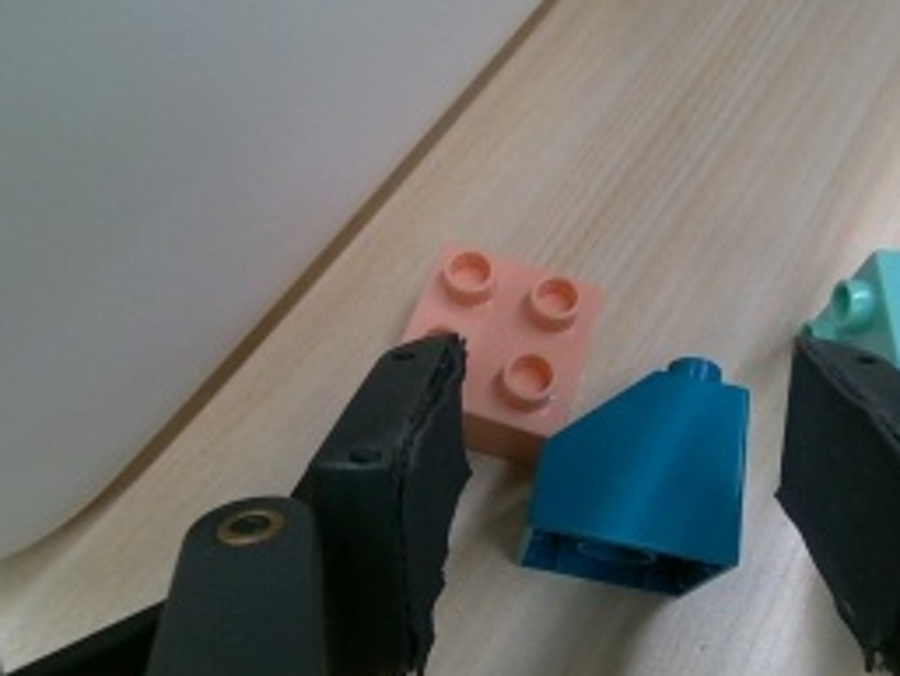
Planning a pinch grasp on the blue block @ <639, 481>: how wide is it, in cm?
2.9 cm
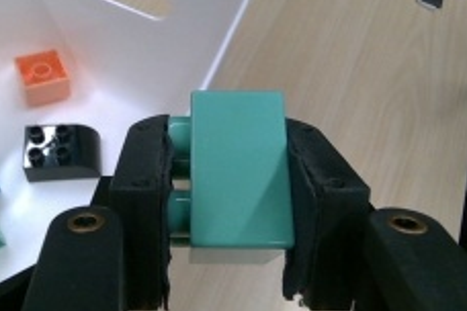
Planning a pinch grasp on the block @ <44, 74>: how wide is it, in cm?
3.1 cm
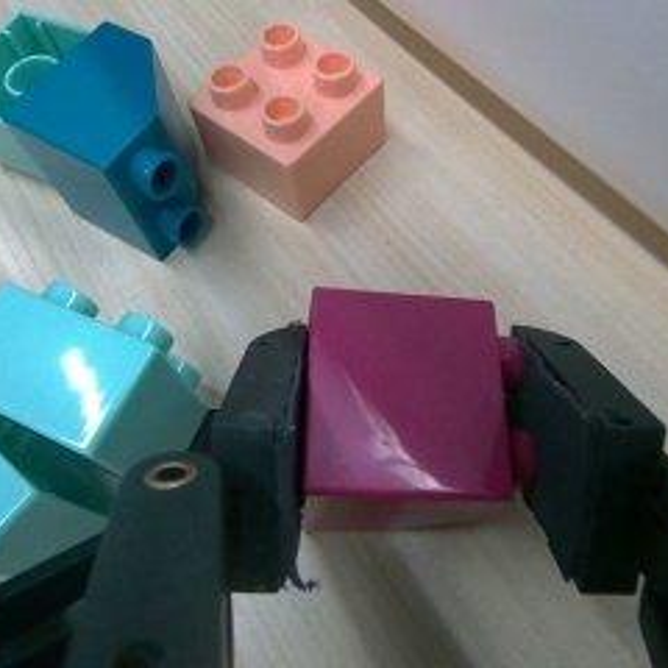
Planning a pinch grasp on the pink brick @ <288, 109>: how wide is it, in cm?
3.7 cm
